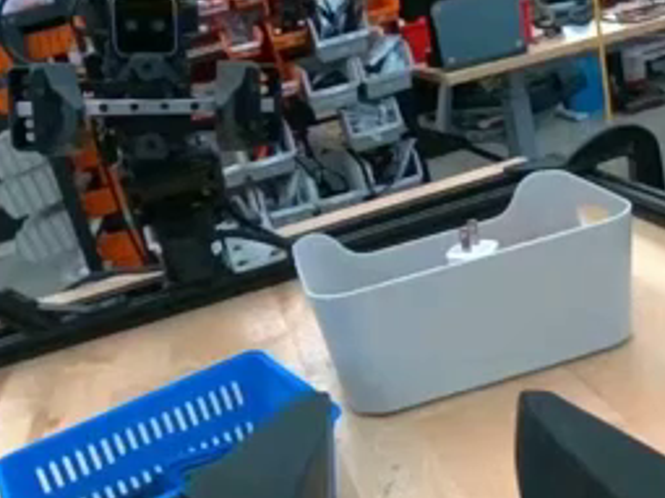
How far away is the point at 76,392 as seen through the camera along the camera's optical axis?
0.65 m

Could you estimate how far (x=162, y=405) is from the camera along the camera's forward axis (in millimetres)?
461

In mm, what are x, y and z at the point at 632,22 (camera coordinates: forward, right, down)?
(2396, 855, -645)

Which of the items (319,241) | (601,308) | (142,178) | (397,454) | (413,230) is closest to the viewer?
(397,454)

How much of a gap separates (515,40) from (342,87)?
19.62 inches

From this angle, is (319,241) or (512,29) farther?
(512,29)

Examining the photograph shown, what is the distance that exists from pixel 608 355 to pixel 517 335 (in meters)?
0.06

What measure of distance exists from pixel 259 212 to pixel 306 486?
7.610ft

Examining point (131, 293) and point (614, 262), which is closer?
point (614, 262)

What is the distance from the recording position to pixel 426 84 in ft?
8.51

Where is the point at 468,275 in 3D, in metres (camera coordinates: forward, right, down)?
(0.463, 0.075, 0.015)

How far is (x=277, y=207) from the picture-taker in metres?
2.40

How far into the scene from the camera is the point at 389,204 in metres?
0.87

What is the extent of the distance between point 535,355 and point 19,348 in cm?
47.0

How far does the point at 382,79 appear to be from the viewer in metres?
2.33

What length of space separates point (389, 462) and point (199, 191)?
1.197 ft

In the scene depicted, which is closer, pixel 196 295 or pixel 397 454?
pixel 397 454

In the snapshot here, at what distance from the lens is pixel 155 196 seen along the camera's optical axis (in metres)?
0.72

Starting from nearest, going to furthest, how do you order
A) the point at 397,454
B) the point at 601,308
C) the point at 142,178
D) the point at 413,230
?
the point at 397,454
the point at 601,308
the point at 142,178
the point at 413,230

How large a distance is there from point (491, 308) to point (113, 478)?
22.8 cm

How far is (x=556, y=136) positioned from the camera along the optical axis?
3.83m

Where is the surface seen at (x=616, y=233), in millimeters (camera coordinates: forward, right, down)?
(468, 159, -9)

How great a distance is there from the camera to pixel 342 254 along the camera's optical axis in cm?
58.9
